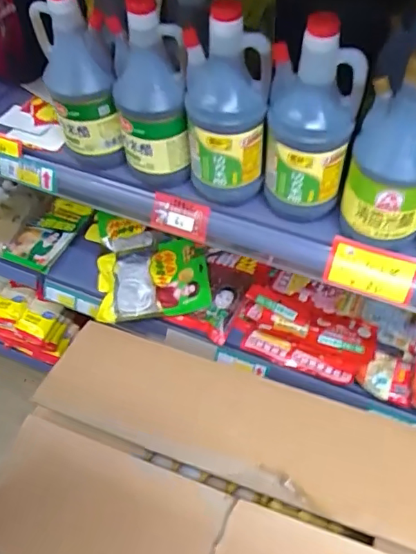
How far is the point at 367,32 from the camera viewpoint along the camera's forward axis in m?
0.68

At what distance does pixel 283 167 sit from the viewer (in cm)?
53.6

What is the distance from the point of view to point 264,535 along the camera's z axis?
58.1cm

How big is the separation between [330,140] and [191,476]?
1.357 ft

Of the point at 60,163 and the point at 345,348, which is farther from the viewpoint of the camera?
the point at 345,348

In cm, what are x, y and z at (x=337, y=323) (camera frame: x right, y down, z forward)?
(21.4, 7.7, 85.6)

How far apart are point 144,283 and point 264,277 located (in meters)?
0.21

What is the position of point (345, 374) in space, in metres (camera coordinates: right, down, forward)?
(0.220, 0.156, 0.831)

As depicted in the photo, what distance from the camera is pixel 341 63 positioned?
0.46 m

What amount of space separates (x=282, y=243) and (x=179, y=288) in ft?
1.15

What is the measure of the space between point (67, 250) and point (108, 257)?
3.61 inches

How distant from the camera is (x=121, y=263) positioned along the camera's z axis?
0.98 metres

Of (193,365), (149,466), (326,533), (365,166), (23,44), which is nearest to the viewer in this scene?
(365,166)

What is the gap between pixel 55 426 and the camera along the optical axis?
670mm

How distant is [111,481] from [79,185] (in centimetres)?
37.1

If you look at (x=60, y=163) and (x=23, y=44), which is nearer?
(x=60, y=163)

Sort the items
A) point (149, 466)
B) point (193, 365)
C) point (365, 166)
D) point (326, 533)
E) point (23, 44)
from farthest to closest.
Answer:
point (23, 44) → point (193, 365) → point (149, 466) → point (326, 533) → point (365, 166)

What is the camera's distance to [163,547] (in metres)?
0.59

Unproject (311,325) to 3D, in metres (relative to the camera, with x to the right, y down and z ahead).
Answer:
(0.171, 0.081, 0.859)

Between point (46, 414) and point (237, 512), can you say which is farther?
point (46, 414)

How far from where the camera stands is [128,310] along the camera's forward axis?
0.92 meters

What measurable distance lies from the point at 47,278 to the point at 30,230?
0.377ft

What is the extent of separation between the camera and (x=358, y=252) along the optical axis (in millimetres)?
565
